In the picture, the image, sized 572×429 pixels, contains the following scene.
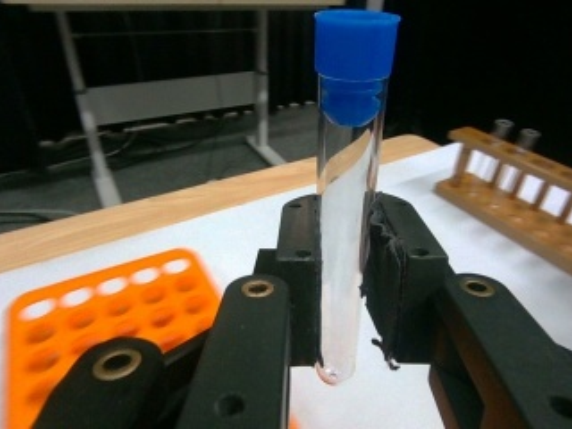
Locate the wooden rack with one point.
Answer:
(553,215)

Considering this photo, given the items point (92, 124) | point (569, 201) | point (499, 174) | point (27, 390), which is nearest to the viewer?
point (27, 390)

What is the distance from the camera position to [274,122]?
2355 millimetres

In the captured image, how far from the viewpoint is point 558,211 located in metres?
0.455

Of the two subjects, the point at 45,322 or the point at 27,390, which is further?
the point at 45,322

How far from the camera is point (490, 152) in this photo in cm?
41.1

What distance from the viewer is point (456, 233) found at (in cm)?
42.2

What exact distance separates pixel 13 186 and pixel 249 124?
3.929 ft

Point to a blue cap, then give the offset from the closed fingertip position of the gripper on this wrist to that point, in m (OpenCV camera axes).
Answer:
(354,50), offset (-0.006, -0.032, -0.052)

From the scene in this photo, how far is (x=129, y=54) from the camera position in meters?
1.707

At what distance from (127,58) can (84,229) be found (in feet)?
5.003

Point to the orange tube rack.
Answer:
[99, 331]

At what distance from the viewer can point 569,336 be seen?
306 mm

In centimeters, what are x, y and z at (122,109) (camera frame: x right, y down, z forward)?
(-66.3, -42.6, 160.6)

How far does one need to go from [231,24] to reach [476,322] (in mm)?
2084

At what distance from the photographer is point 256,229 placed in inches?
16.26

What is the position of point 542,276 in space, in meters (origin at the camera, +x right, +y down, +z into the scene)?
(0.253, 0.061, 0.367)

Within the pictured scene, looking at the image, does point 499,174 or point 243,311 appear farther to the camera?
point 499,174

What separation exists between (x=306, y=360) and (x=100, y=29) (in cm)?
186.5

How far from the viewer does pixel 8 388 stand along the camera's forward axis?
0.212 metres
